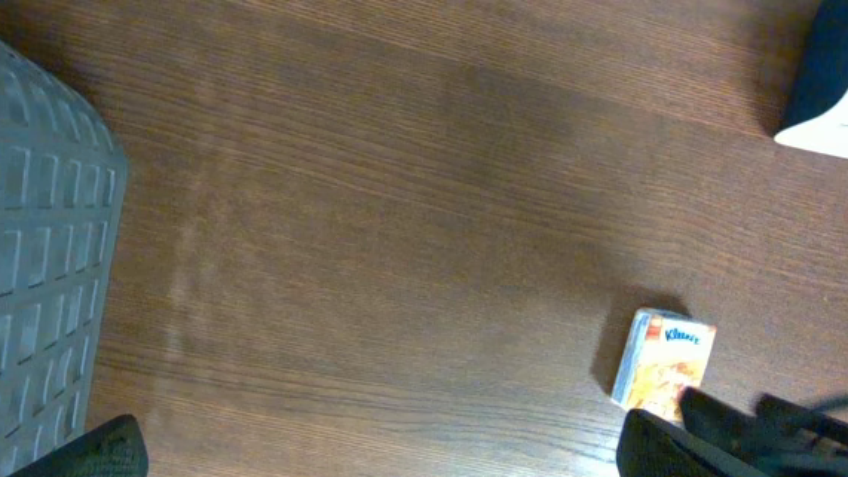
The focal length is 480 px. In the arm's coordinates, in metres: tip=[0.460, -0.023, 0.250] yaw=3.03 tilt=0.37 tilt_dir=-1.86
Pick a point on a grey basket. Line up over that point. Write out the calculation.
Grey basket: pixel (17, 155)
Where the gripper would land: (360, 283)
Gap right in the image ≈ -0.147 m
Gap up in the image ≈ 0.071 m
Image right, in the arm's axes = (cos(yaw), sin(yaw)) = (cos(3.03), sin(3.03)) = (-0.994, 0.111)
Image up, in the arm's axes = (-sin(yaw), cos(yaw)) = (-0.111, -0.994)
Move = gap right × image right + gap up × image up = -0.147 × (-0.994, 0.111) + 0.071 × (-0.111, -0.994) = (0.138, -0.087) m
New position = tip + move = (0.460, -0.023) + (0.138, -0.087) = (0.598, -0.110) m
Length of the move = √(0.138² + (-0.087)²) = 0.163 m
Lined up already (within 0.02 m)? 0.163 ≥ 0.02, so no
